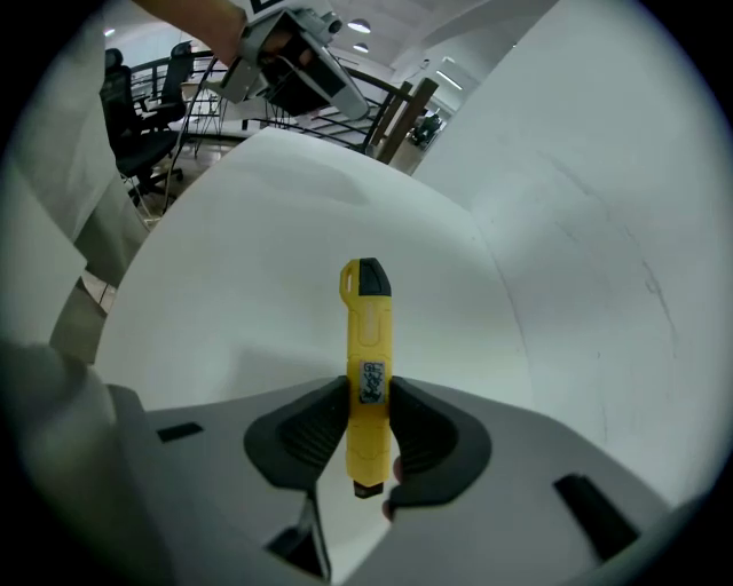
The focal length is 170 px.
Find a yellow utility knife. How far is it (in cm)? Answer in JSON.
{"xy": [369, 343], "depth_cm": 10.7}
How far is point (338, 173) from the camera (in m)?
0.276
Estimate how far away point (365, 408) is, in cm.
9.9
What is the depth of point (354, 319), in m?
0.111
